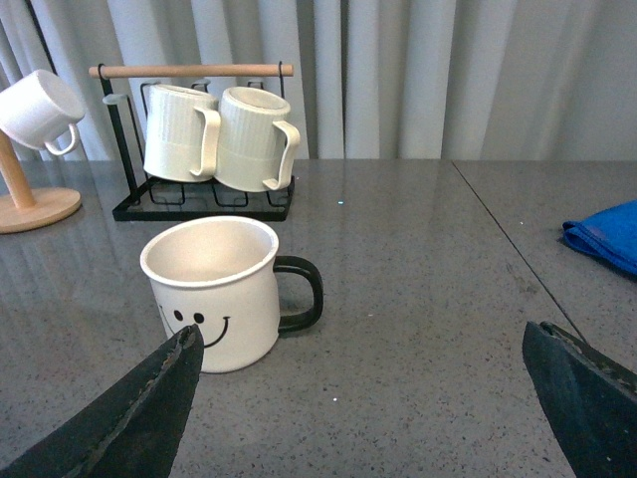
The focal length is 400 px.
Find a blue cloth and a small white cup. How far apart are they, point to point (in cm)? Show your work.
Blue cloth: pixel (607, 234), depth ≈ 41.0 cm
Small white cup: pixel (182, 124), depth ≈ 43.5 cm
Gap in the image plane ≈ 46.7 cm
Depth gap = 43.5 - 41.0 = 2.5 cm
Total distance = sqrt(gap in the image plane^2 + depth gap^2) = sqrt(46.7^2 + 2.5^2) = 46.8 cm
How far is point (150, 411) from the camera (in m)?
0.074
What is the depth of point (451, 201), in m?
0.550
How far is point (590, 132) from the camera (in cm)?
70.6
